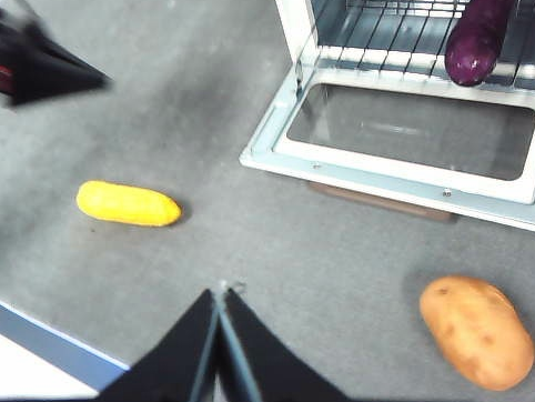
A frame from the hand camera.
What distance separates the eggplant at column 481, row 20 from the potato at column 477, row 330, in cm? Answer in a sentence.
Going straight from the eggplant at column 481, row 20 to the potato at column 477, row 330 covers 25.8cm.
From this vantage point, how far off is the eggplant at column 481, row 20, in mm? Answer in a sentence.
The distance between the lens and the eggplant at column 481, row 20 is 427mm.
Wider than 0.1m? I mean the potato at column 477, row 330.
No.
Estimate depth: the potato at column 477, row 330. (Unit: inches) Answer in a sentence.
Looking through the camera, the potato at column 477, row 330 is about 14.2in away.
